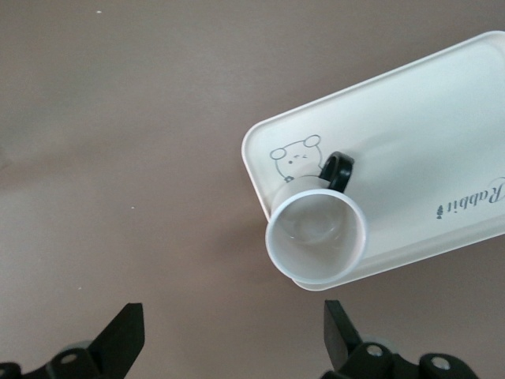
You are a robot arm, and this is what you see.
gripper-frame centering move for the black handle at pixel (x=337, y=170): Right 8.7 centimeters, up 7.3 centimeters.
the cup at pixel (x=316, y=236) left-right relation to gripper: Right.
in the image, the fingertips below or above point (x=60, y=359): Above.
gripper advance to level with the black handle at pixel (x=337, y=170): 12.8 centimeters.
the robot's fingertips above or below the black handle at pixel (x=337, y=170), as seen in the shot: Below.
